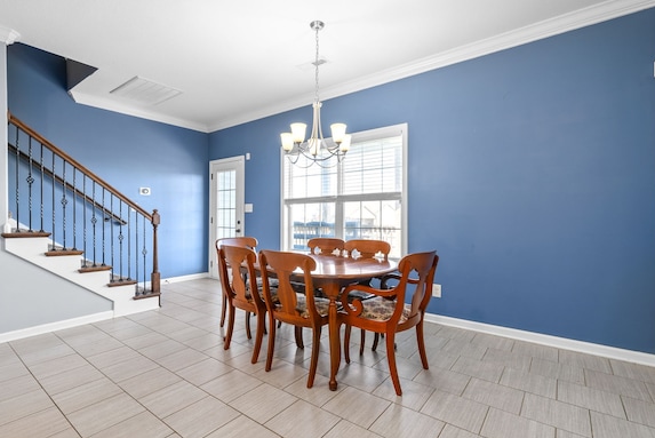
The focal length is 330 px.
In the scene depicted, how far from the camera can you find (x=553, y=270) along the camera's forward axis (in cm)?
287

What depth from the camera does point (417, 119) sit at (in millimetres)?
3588

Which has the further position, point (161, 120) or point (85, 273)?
point (161, 120)

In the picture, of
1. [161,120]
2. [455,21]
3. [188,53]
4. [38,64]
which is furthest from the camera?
[161,120]

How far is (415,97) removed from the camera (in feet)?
11.9

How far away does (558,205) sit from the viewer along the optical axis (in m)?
2.85

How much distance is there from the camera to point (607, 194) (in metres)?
2.66

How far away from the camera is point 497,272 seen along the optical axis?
3133 millimetres

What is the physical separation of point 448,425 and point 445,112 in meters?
2.80

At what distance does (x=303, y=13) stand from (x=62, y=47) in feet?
8.04

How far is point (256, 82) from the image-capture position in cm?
410

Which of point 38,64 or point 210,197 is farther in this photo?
point 210,197

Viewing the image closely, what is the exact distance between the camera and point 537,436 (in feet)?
5.63

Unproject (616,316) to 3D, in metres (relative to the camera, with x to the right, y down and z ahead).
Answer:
(2.25, 0.76, 2.63)

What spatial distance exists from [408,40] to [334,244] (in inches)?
82.7

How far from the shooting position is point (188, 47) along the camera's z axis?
3.22 metres

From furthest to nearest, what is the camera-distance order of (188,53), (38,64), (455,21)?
(38,64), (188,53), (455,21)

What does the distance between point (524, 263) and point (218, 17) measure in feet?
11.1

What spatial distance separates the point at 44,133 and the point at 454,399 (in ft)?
17.5

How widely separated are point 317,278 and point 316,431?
84cm

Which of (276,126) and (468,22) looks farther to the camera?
(276,126)

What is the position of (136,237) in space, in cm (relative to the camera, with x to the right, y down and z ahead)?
(-277, 26, 473)

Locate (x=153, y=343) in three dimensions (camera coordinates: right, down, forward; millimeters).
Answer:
(-1545, 1104, 2904)
